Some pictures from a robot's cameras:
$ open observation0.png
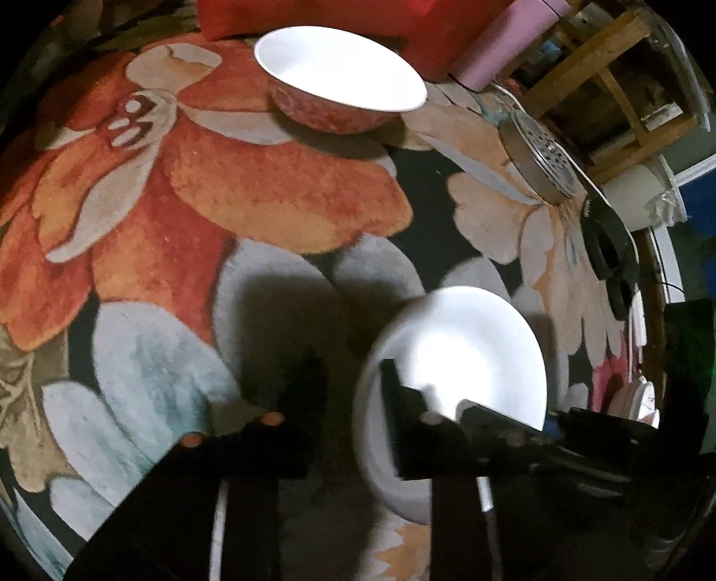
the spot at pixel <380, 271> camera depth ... 6 inches
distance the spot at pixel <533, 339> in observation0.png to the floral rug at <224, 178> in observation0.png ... 7 inches
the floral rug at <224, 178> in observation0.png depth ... 5 inches
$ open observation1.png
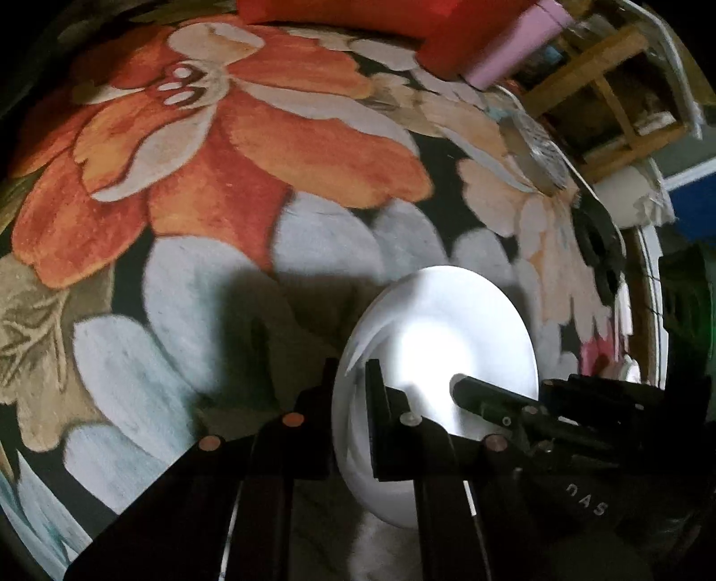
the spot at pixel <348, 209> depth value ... 6 inches
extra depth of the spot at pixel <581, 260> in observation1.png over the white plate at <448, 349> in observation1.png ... 8 inches
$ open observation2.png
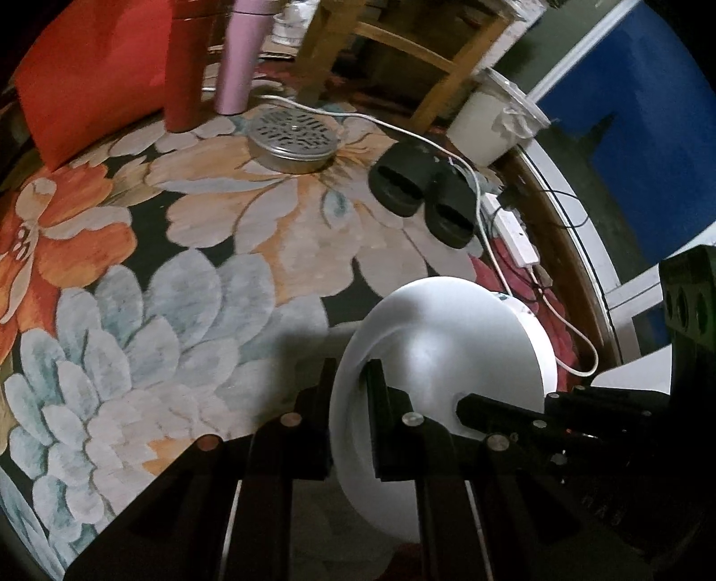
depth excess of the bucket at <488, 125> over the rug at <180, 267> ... 12 inches
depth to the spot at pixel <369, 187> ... 16 inches
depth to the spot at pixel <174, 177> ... 11 inches
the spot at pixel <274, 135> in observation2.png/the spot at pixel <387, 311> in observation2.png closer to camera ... the spot at pixel <387, 311> in observation2.png
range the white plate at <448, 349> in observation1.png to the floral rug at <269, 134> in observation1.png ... 7 inches
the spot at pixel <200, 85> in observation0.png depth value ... 5 inches
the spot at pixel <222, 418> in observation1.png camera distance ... 4 inches
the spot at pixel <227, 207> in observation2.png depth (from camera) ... 11 inches
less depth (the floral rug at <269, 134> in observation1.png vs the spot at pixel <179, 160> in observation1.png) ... the spot at pixel <179, 160> in observation1.png
